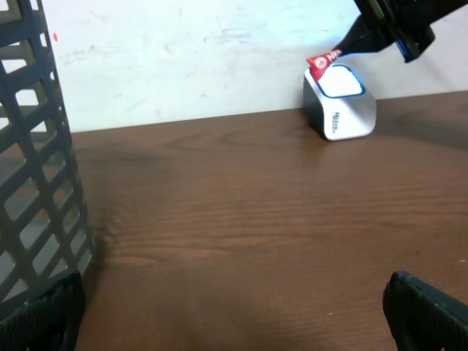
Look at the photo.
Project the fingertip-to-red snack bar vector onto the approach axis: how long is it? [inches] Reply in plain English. 14.9 inches more.
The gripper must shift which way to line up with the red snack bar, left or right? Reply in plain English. Right for the red snack bar.
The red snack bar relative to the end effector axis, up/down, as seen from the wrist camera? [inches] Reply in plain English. 0.9 inches up relative to the gripper axis.
